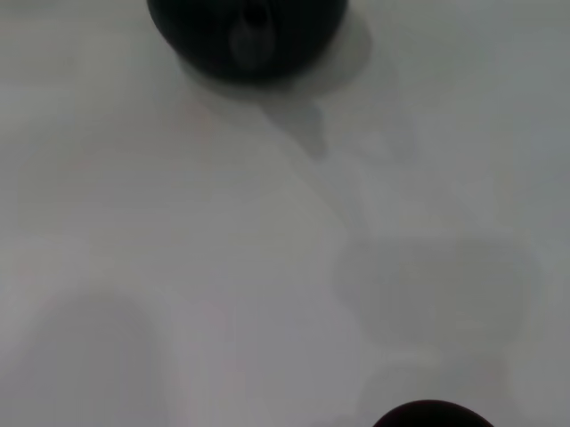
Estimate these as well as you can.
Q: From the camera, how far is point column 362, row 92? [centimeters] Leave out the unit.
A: 33.0
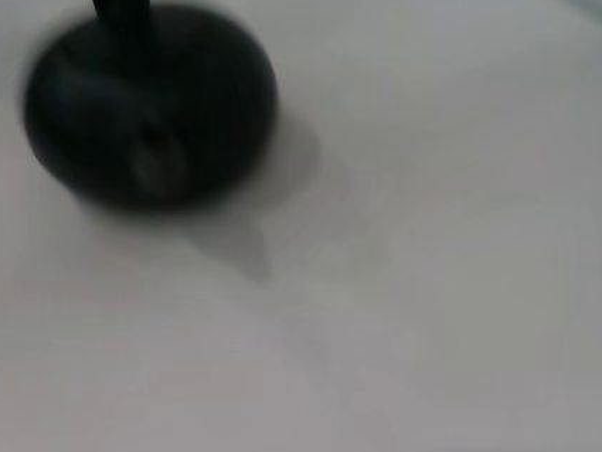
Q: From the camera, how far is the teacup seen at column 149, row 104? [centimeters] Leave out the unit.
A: 40.9
